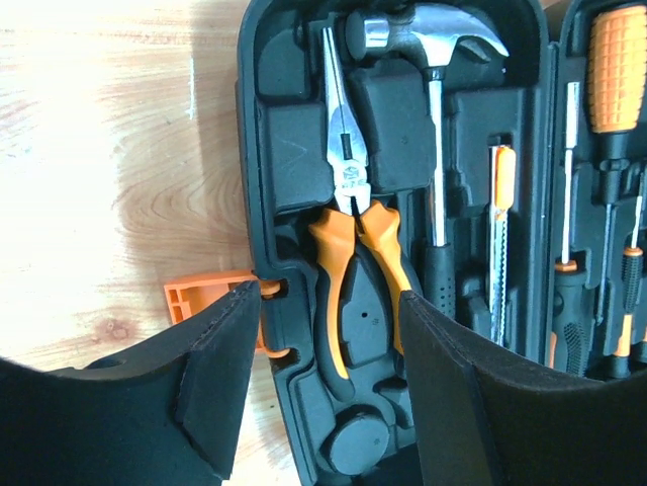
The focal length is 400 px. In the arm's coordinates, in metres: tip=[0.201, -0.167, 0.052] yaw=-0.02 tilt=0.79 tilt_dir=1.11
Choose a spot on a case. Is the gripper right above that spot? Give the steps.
Case: pixel (356, 439)
Where the gripper would land: (310, 283)
Offset right in the picture: about 0.032 m
Offset up in the picture: about -0.090 m
Picture right, in the arm's axes = (cos(yaw), sin(yaw)) = (cos(-0.02), sin(-0.02)) = (1.000, -0.020)
Picture up, in the arm's axes = (-sin(yaw), cos(yaw)) = (0.020, 1.000)
Move = offset right * picture right + offset up * picture up = 0.032 * (1.000, -0.020) + (-0.090) * (0.020, 1.000) = (0.030, -0.091) m
New position = tip + move = (0.201, -0.167) + (0.030, -0.091) = (0.231, -0.258) m
Length of the move = sqrt(0.030^2 + (-0.091)^2) = 0.096 m
Lined up (within 0.02 m)? 0.096 >= 0.02, so no
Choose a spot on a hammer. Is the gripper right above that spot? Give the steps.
Hammer: pixel (426, 32)
Where the gripper would land: (310, 283)
Offset right in the picture: about 0.049 m
Offset up in the picture: about 0.104 m
Picture right, in the arm's axes = (cos(yaw), sin(yaw)) = (cos(-0.02), sin(-0.02)) = (1.000, -0.020)
Picture up, in the arm's axes = (-sin(yaw), cos(yaw)) = (0.020, 1.000)
Move = offset right * picture right + offset up * picture up = 0.049 * (1.000, -0.020) + 0.104 * (0.020, 1.000) = (0.051, 0.103) m
New position = tip + move = (0.201, -0.167) + (0.051, 0.103) = (0.252, -0.064) m
Length of the move = sqrt(0.051^2 + 0.103^2) = 0.115 m
Lined up (within 0.02 m)? 0.115 >= 0.02, so no
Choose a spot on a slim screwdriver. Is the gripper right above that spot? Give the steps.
Slim screwdriver: pixel (630, 282)
Where the gripper would land: (310, 283)
Offset right in the picture: about 0.225 m
Offset up in the picture: about -0.019 m
Picture right, in the arm's axes = (cos(yaw), sin(yaw)) = (cos(-0.02), sin(-0.02)) = (1.000, -0.020)
Picture up, in the arm's axes = (-sin(yaw), cos(yaw)) = (0.020, 1.000)
Move = offset right * picture right + offset up * picture up = 0.225 * (1.000, -0.020) + (-0.019) * (0.020, 1.000) = (0.225, -0.024) m
New position = tip + move = (0.201, -0.167) + (0.225, -0.024) = (0.426, -0.191) m
Length of the move = sqrt(0.225^2 + (-0.024)^2) = 0.226 m
Lined up (within 0.02 m)? 0.226 >= 0.02, so no
